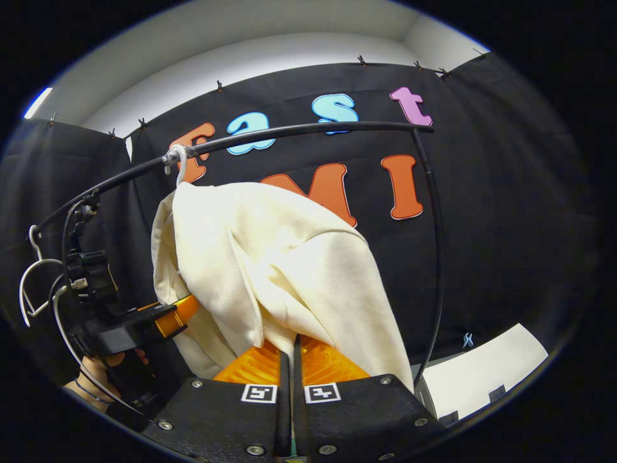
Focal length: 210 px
how far away is the rail at (312, 130) from the camera in this shot
Answer in a sentence. The rail at (312, 130) sits about 27.6 cm away.
I need to know which of the point at (423, 188) and the point at (307, 356) is farther from the camera. Answer in a sentence. The point at (423, 188) is more distant.
What's the distance between the point at (319, 316) and the rail at (312, 130)? Answer in a sentence. I'd say 28.0 cm.
How distant is the point at (451, 199) from the point at (423, 188)? Tell me briefly. ~18.7 cm
